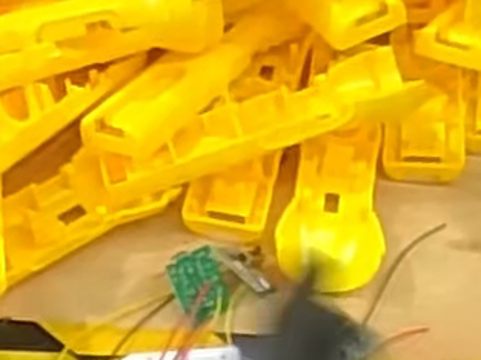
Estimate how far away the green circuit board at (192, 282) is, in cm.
49.2
